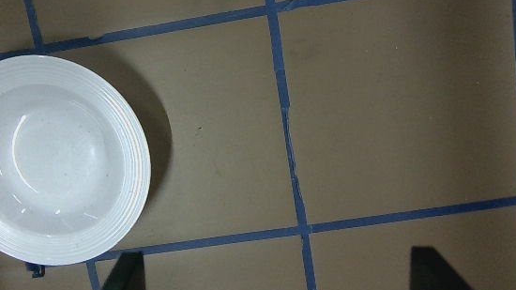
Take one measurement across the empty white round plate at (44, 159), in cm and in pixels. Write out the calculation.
Physical span: about 22.4 cm
Edges: (45, 56), (45, 265)
Span in the image = 265 - 56 = 209 px
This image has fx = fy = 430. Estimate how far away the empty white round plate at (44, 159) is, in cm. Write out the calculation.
Distance from the camera = focal length * physical span / span in the image = 430 * 22.4 / 209 = 46.1 cm
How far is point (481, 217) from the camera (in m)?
0.46
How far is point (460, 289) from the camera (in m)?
0.12
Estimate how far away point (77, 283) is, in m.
0.50
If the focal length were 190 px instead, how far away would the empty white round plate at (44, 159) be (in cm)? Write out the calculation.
Distance from the camera = focal length * physical span / span in the image = 190 * 22.4 / 209 = 20.4 cm
